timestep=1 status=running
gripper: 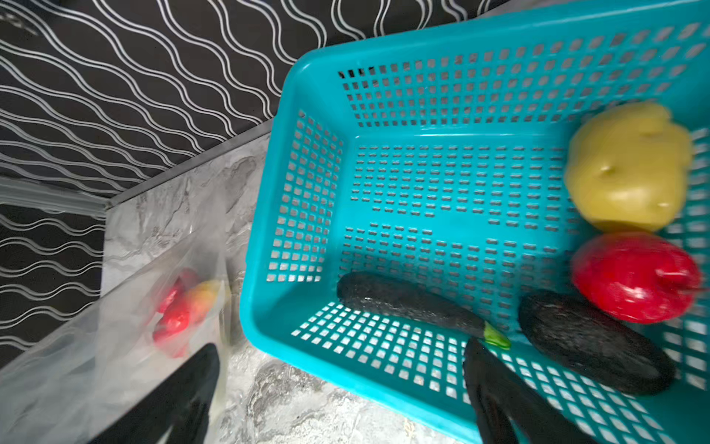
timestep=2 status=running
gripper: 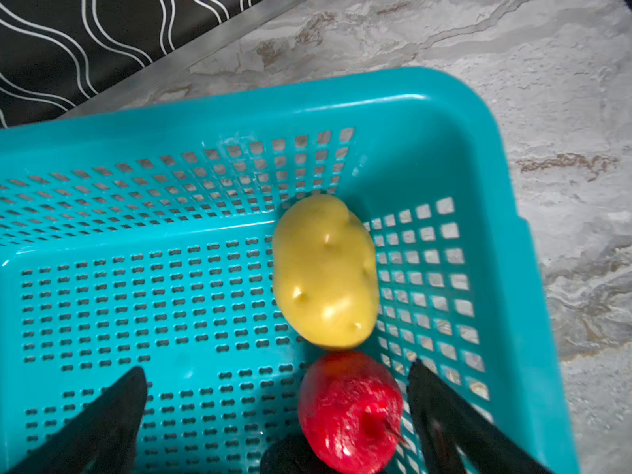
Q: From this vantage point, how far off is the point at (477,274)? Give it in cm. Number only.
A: 11.7
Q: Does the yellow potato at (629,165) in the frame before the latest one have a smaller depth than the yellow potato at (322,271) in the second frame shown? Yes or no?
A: no
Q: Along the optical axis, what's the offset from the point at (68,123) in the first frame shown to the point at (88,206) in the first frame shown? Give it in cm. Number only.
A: 18.1
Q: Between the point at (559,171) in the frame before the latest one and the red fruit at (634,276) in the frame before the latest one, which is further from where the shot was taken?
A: point at (559,171) in the frame before the latest one
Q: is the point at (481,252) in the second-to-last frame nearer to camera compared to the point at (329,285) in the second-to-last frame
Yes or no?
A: yes
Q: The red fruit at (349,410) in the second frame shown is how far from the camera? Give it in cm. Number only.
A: 15.2
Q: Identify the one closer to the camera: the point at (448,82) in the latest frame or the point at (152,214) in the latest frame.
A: point at (448,82) in the latest frame
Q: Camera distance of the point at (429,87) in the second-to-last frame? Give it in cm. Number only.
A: 23.4
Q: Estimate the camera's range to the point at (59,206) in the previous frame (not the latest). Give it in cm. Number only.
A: 51.6
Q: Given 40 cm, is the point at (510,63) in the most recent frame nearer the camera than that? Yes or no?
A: yes
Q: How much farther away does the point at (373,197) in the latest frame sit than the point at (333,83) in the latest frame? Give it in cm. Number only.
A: 6.6
